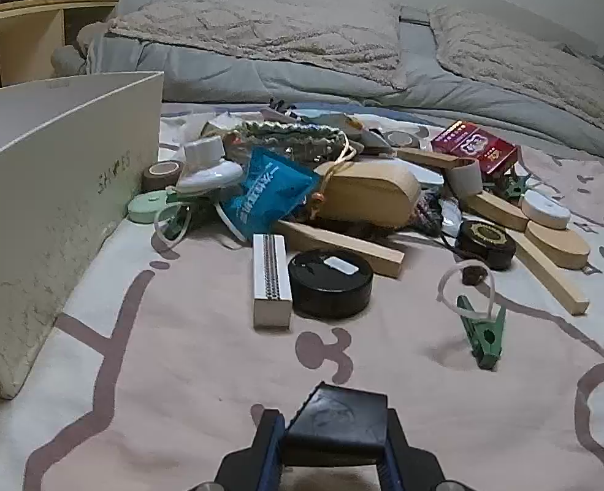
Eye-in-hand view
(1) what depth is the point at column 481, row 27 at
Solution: 85.2 cm
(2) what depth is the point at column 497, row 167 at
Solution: 36.0 cm
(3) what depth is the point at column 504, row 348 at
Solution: 18.2 cm
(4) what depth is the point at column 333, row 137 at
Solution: 27.7 cm
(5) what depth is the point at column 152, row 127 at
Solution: 34.6 cm
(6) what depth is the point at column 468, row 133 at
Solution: 40.0 cm
